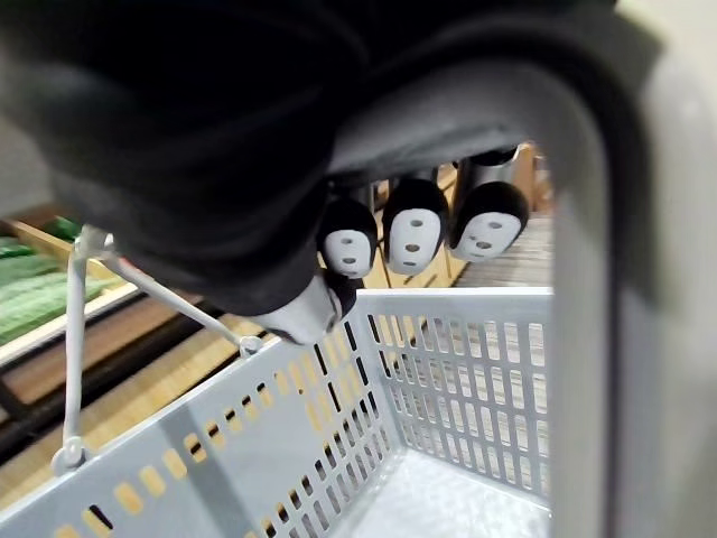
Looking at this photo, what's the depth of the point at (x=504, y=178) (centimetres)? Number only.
10.1
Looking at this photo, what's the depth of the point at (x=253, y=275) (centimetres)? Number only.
7.3
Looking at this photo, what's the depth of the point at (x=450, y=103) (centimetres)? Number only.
5.4
